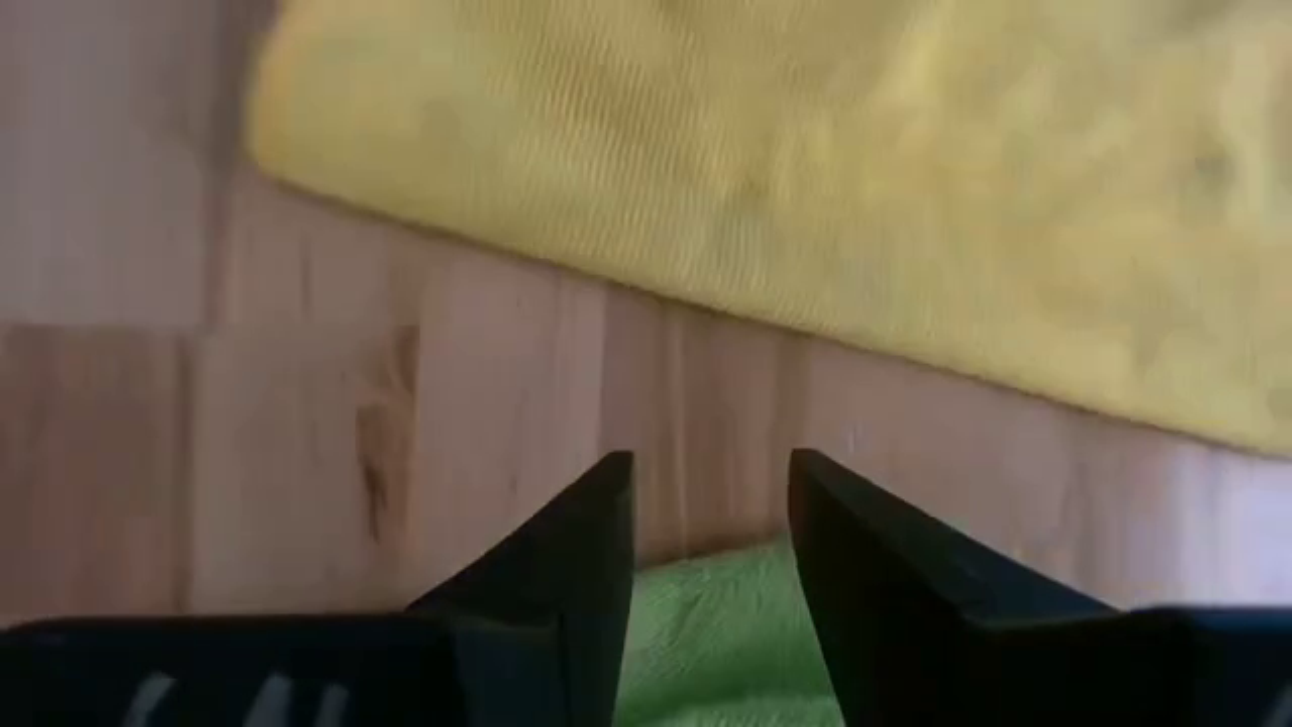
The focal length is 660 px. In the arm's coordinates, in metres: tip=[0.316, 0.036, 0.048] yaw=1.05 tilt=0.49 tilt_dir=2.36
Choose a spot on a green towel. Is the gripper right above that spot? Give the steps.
Green towel: pixel (723, 667)
Spot straight below the gripper: (668, 464)
Error right in the image ≈ 0.014 m
Error up in the image ≈ -0.050 m
Image right, in the arm's axes = (cos(yaw), sin(yaw)) = (cos(1.05), sin(1.05)) = (0.498, 0.867)
Image up, in the arm's axes = (-sin(yaw), cos(yaw)) = (-0.867, 0.498)
Move = error right × image right + error up × image up = 0.014 × (0.498, 0.867) + (-0.050) × (-0.867, 0.498) = (0.050, -0.013) m
Target = tip + move = (0.316, 0.036) + (0.050, -0.013) = (0.366, 0.023) m
Length of the move = √(0.050² + (-0.013)²) = 0.052 m
Lined up (within 0.02 m)? 0.052 ≥ 0.02, so no
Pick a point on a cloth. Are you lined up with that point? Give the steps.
Cloth: pixel (957, 182)
Spot straight below the gripper: (668, 464)
Error right in the image ≈ 0.082 m
Error up in the image ≈ 0.078 m
Image right, in the arm's axes = (cos(yaw), sin(yaw)) = (cos(1.05), sin(1.05)) = (0.498, 0.867)
Image up, in the arm's axes = (-sin(yaw), cos(yaw)) = (-0.867, 0.498)
Move = error right × image right + error up × image up = 0.082 × (0.498, 0.867) + 0.078 × (-0.867, 0.498) = (-0.027, 0.110) m
Target = tip + move = (0.316, 0.036) + (-0.027, 0.110) = (0.289, 0.146) m
Length of the move = √((-0.027)² + 0.110²) = 0.113 m
Lined up (within 0.02 m)? 0.113 ≥ 0.02, so no
